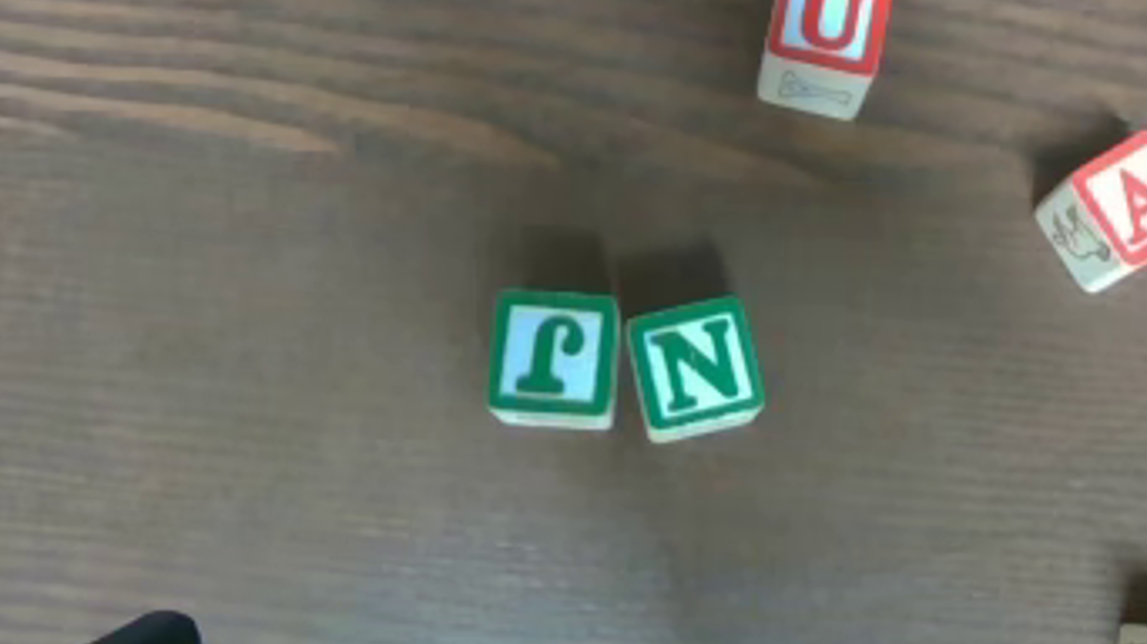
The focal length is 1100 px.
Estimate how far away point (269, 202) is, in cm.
30.0
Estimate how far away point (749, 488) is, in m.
0.292
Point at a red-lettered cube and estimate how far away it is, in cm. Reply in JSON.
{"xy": [1121, 212], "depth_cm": 28.5}
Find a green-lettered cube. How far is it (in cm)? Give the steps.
Pixel: (555, 327)
Edges: (550, 427), (558, 293)
Size in pixels = sqrt((558 - 550)**2 + (427 - 293)**2) = 134 px
Physical size ~ 3.3 cm
Distance from the camera = focal length * physical size / size in pixels = 1100 * 3.3 / 134 = 27.1 cm
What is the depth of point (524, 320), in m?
0.268
